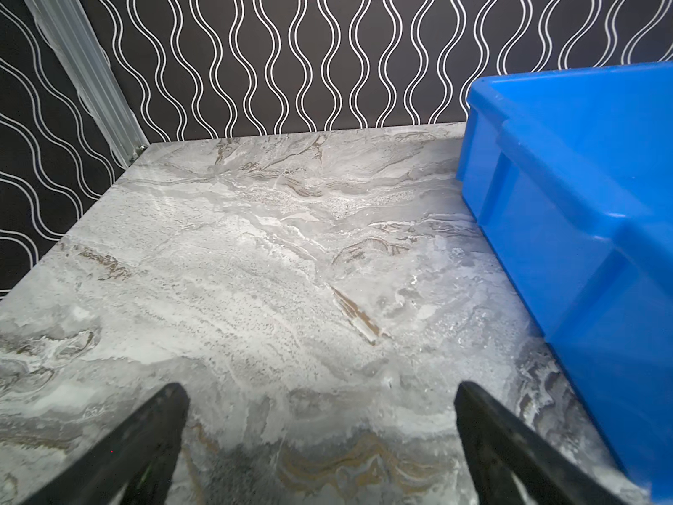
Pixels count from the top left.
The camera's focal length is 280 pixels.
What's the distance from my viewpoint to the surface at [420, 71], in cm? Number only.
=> 40
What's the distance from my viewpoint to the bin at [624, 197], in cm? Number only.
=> 12
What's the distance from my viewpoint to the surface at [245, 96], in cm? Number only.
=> 41
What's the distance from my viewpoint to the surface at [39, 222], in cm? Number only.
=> 31
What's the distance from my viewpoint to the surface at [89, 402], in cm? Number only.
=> 17
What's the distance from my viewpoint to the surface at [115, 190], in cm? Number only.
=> 33
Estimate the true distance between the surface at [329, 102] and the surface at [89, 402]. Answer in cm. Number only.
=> 41
